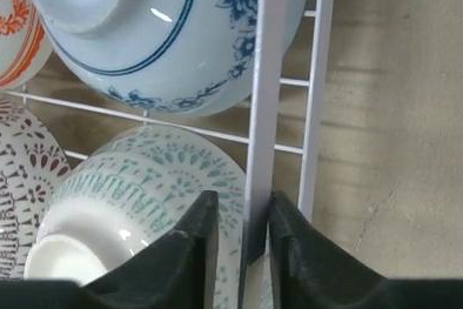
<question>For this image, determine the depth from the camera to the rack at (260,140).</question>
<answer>About 12.7 centimeters</answer>
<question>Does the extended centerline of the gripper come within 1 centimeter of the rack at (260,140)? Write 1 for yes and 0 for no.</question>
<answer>0</answer>
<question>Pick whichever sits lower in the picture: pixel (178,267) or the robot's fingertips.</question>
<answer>Pixel (178,267)</answer>
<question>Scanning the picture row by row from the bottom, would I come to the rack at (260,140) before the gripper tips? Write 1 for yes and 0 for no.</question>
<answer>0</answer>
